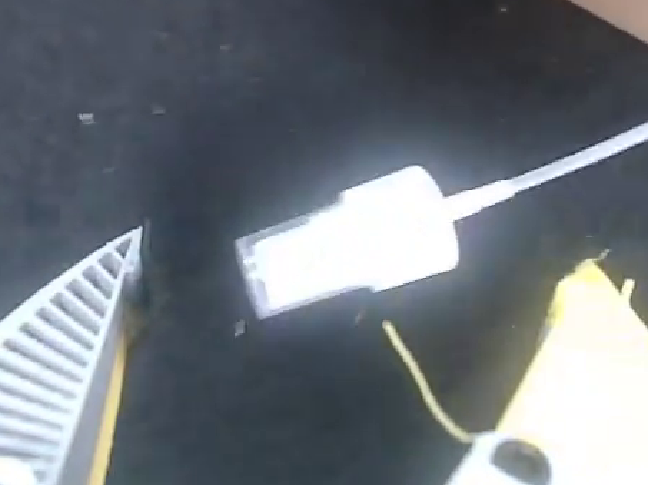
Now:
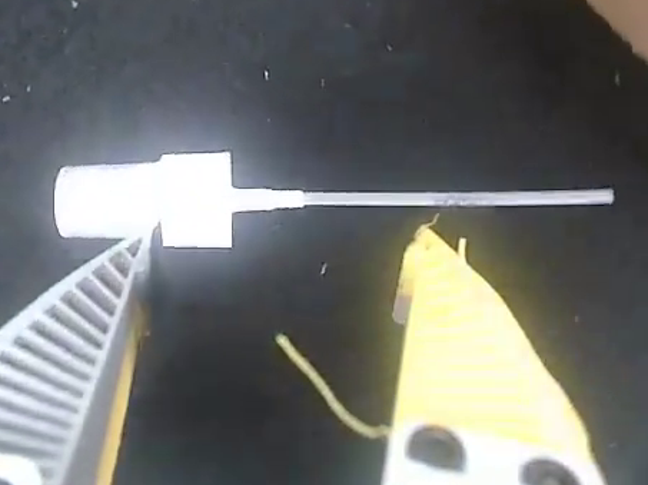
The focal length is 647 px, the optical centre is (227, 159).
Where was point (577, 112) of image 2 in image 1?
[472, 72]
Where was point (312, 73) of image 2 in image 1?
[142, 105]
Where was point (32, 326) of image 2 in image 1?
on the gripper
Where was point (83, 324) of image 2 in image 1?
on the gripper
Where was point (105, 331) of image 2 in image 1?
on the gripper
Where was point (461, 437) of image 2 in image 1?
on the gripper
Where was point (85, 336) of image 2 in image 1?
on the gripper
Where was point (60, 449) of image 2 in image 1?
on the gripper
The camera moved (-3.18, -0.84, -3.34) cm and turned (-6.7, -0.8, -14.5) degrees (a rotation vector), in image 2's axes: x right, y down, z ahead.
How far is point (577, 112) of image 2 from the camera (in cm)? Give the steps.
Match in image 1: (472, 72)
Lens distortion: small
Corrected for the turn = (472, 72) rotated by (6.7, 0.8, 14.5) degrees = (511, 61)
Shift in x = 511 - 577 = -66 px
Pixels from centre = 511 - 227 = 284 px
Depth = (focal length * move right - pixels from centre * move ahead) / shift = (647 * (-3.18) - 284 * (-3.34)) / (-66) = (-2057.46 - (-948.56)) / (-66) = -1108.9 / (-66) = 16.8 cm
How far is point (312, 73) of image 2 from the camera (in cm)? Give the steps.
Match in image 1: (142, 105)
Lens distortion: small
Corrected for the turn = (142, 105) rotated by (6.7, 0.8, 14.5) degrees = (176, 10)
Shift in x = 176 - 312 = -136 px
Pixels from centre = 176 - 227 = -51 px
Depth = (focal length * move right - pixels from centre * move ahead) / shift = (647 * (-3.18) - (-51) * (-3.34)) / (-136) = (-2057.46 - 170.34) / (-136) = -2227.8 / (-136) = 16.4 cm
